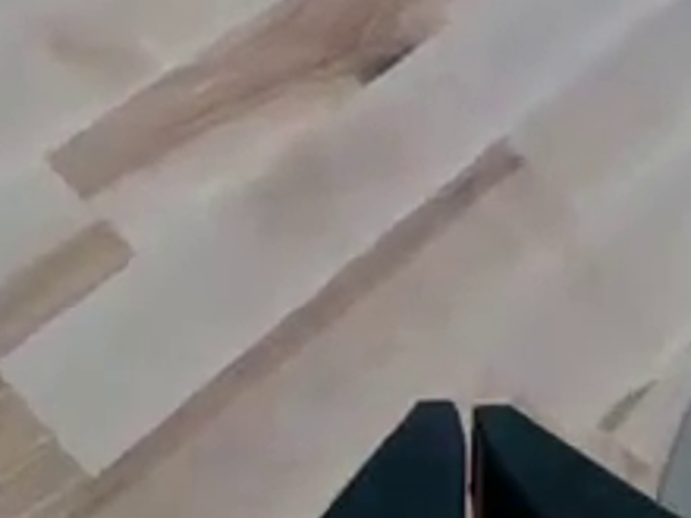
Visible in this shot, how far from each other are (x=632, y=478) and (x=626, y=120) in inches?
5.16

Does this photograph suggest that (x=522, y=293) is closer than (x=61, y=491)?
No

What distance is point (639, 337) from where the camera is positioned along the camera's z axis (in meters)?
0.327

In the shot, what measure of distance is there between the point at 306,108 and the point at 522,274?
0.091 m

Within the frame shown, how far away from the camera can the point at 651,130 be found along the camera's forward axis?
36.4 cm

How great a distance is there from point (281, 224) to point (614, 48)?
14.9 cm

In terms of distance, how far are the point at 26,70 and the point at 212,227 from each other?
3.14 inches

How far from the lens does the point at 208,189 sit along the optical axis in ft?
1.059

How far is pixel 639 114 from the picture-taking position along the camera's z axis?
36.6 cm

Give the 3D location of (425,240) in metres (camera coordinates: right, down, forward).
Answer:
(0.026, -0.006, 0.328)

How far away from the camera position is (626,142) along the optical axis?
35.9cm

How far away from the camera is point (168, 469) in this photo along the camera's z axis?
284mm

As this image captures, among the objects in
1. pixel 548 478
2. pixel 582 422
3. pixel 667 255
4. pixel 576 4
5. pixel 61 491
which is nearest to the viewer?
pixel 548 478

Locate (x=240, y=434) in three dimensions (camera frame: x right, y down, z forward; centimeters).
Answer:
(-3.0, 5.0, 29.1)

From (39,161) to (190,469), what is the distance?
10.7 centimetres

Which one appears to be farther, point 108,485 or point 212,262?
point 212,262

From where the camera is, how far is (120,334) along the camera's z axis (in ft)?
0.978

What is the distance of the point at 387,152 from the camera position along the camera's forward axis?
1.118ft

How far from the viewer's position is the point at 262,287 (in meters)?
0.312

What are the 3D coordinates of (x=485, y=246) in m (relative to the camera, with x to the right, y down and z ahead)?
(0.046, -0.004, 0.331)

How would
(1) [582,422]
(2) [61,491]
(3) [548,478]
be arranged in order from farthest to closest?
(1) [582,422], (2) [61,491], (3) [548,478]
